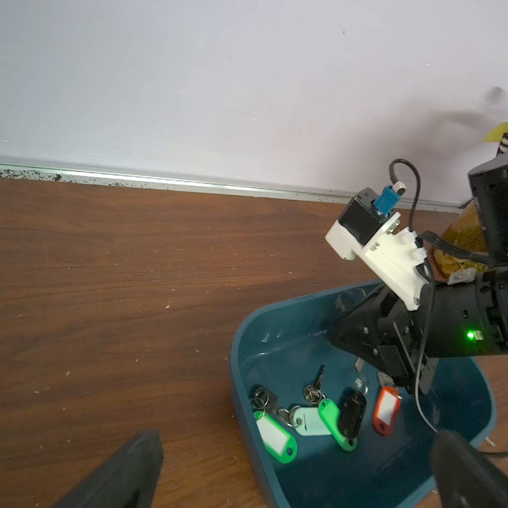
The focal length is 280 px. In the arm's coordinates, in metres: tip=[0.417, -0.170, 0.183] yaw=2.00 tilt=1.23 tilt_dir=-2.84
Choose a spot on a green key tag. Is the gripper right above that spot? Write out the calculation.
Green key tag: at (277, 440)
Going straight down, the gripper lands at: (213, 500)
Offset right in the image: about 0.047 m
Offset up in the image: about 0.040 m
Image right, in the arm's axes = (cos(yaw), sin(yaw)) = (cos(2.00), sin(2.00)) = (-0.416, 0.909)
Image up, in the arm's axes = (-sin(yaw), cos(yaw)) = (-0.909, -0.416)
Move = offset right * image right + offset up * image up = 0.047 * (-0.416, 0.909) + 0.040 * (-0.909, -0.416) = (-0.056, 0.026) m
Goal = tip + move = (0.417, -0.170) + (-0.056, 0.026) = (0.361, -0.144) m
Length of the move = sqrt((-0.056)^2 + 0.026^2) = 0.062 m
Lined up (within 0.02 m)? 0.062 >= 0.02, so no
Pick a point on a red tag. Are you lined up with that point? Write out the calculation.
Red tag: at (387, 404)
Going straight down, the gripper lands at: (213, 500)
Offset right in the image: about 0.168 m
Offset up in the image: about 0.081 m
Image right, in the arm's axes = (cos(yaw), sin(yaw)) = (cos(2.00), sin(2.00)) = (-0.416, 0.909)
Image up, in the arm's axes = (-sin(yaw), cos(yaw)) = (-0.909, -0.416)
Move = offset right * image right + offset up * image up = 0.168 * (-0.416, 0.909) + 0.081 * (-0.909, -0.416) = (-0.144, 0.119) m
Goal = tip + move = (0.417, -0.170) + (-0.144, 0.119) = (0.273, -0.051) m
Length of the move = sqrt((-0.144)^2 + 0.119^2) = 0.187 m
Lined up (within 0.02 m)? 0.187 >= 0.02, so no
